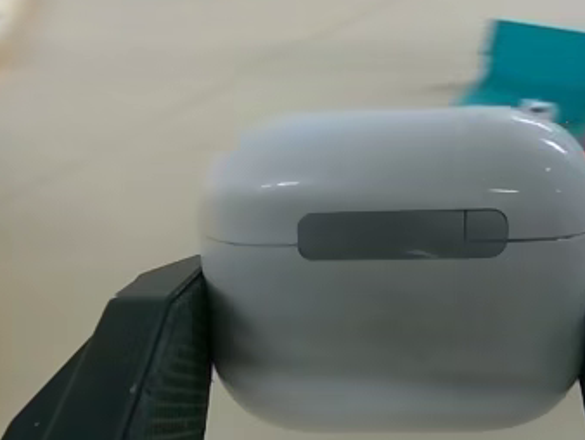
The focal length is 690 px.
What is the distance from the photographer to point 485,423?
3.48 inches

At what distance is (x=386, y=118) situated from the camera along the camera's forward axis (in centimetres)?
8.8

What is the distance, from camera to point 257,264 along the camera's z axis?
0.086 m

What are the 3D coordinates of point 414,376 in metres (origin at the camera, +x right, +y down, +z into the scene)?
(0.016, 0.020, 0.087)

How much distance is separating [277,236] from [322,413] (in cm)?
2.6

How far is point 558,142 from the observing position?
8.2 centimetres

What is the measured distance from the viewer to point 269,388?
0.300 ft

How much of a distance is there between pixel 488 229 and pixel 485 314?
0.036 feet

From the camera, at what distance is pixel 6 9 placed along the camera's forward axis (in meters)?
0.517

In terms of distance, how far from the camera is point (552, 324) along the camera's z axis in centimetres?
8.2

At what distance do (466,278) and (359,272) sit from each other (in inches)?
0.52

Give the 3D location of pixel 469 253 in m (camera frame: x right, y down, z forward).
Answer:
(0.022, 0.004, 0.082)

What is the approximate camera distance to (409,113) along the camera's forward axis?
89 mm

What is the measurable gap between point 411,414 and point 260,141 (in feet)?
0.134

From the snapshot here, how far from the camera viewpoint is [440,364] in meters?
0.086

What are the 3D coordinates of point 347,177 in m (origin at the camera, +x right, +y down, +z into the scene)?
(0.007, -0.005, 0.083)

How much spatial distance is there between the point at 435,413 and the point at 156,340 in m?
0.038

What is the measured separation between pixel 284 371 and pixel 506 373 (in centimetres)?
2.9
